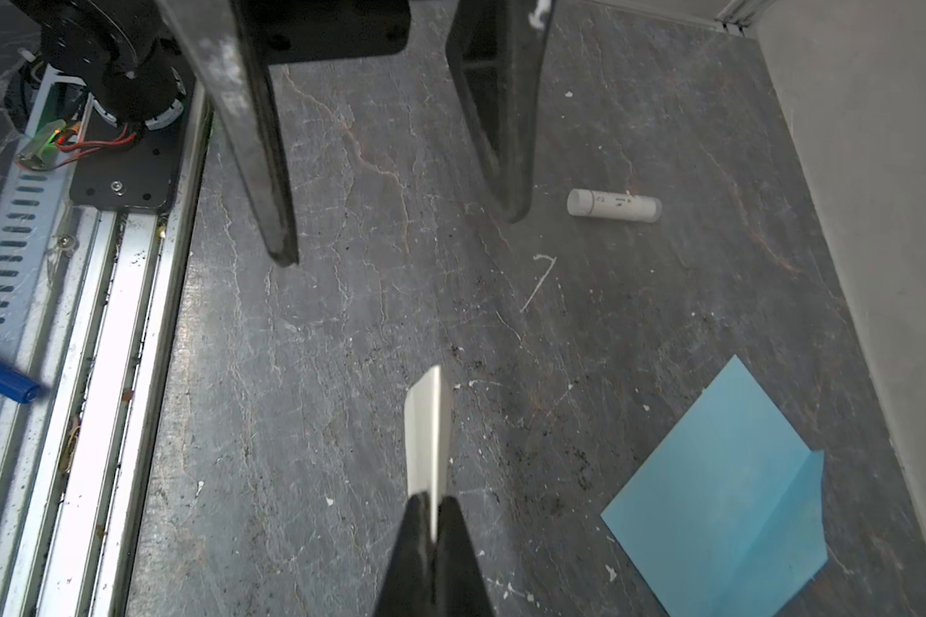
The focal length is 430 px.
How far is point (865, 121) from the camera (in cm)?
51.7
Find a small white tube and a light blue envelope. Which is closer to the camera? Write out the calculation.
Small white tube: pixel (587, 202), depth: about 43.2 cm
Light blue envelope: pixel (715, 518), depth: about 38.0 cm
Comparison: 38.0 < 43.2
Answer: light blue envelope
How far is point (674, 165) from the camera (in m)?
0.508
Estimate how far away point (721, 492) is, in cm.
38.9
